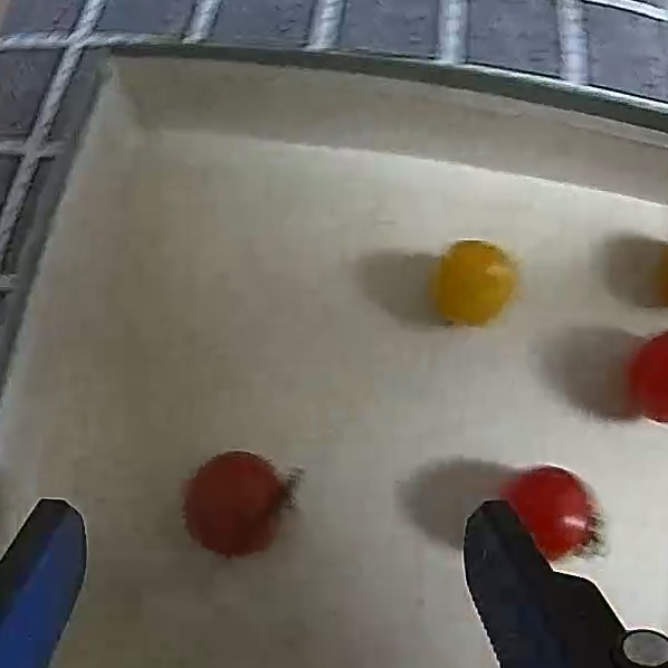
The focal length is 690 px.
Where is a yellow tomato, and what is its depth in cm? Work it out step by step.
Pixel: (475, 280)
Endpoints: (473, 239), (473, 326)
Size in pixels = 326 − 239 = 87 px
Actual size ≈ 2.0 cm
Distance from the camera = focal length × actual size / size in pixels = 690 × 2.0 / 87 = 15.9 cm
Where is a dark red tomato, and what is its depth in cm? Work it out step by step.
Pixel: (235, 502)
Endpoints: (213, 553), (256, 453)
Size in pixels = √((256 − 213)² + (553 − 453)²) = 109 px
Actual size ≈ 2.3 cm
Distance from the camera = focal length × actual size / size in pixels = 690 × 2.3 / 109 = 14.6 cm
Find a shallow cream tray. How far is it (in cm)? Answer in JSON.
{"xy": [358, 105], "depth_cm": 16.5}
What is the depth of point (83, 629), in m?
0.15
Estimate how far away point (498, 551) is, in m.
0.10
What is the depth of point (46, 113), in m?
0.20
